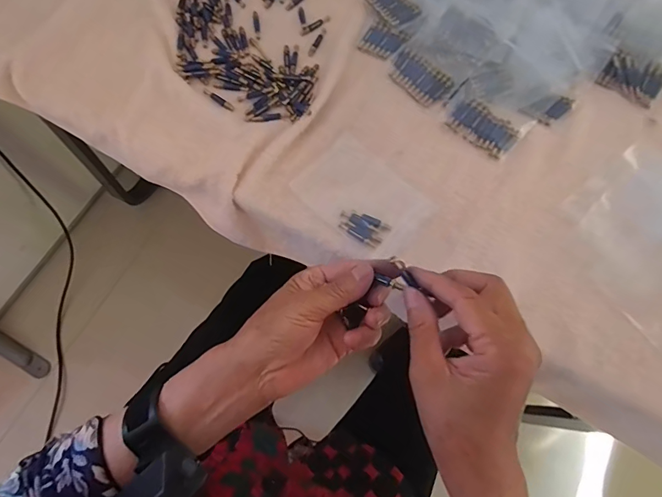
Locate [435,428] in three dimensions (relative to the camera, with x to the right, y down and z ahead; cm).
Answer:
(6.0, 10.4, 25.6)

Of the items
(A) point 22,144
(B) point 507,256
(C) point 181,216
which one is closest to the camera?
(B) point 507,256

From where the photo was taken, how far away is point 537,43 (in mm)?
446

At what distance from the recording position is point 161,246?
1.222 m

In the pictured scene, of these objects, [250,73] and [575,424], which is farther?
[575,424]

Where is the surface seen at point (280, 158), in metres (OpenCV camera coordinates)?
(-0.050, -0.089, 0.420)

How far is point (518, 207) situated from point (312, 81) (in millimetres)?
243

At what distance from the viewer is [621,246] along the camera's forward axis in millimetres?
400

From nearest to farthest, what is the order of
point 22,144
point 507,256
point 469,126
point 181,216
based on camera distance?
1. point 507,256
2. point 469,126
3. point 22,144
4. point 181,216

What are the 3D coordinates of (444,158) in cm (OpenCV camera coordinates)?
(11.2, -8.9, 42.8)

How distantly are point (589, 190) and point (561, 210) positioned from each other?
0.035 m

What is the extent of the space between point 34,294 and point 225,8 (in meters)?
1.004

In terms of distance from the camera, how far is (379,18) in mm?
480

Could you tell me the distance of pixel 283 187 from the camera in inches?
16.24

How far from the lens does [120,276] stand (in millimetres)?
1181

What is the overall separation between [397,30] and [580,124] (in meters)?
0.215

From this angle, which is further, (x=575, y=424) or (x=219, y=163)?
(x=575, y=424)

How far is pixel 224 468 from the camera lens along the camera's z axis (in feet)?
1.393

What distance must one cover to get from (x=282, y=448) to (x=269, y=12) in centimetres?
48.9

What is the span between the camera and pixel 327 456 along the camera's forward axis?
1.712ft

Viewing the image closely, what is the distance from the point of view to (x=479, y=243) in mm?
399

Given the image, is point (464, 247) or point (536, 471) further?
point (536, 471)

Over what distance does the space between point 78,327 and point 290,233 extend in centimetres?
98.6
